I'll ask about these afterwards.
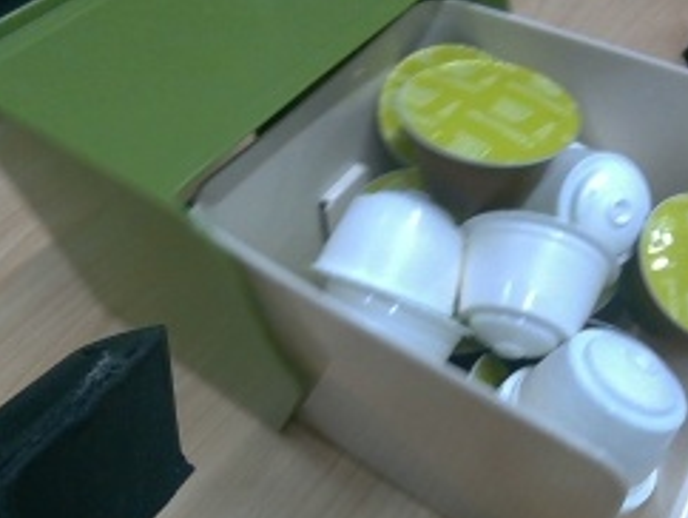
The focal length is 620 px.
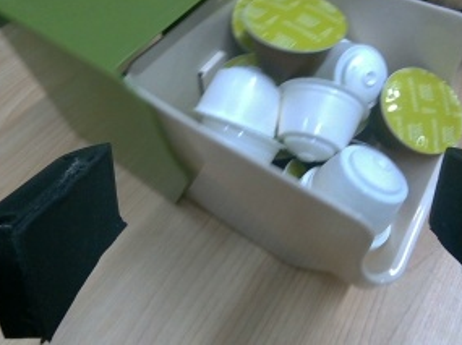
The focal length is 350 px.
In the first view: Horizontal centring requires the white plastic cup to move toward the left.
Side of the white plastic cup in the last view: right.
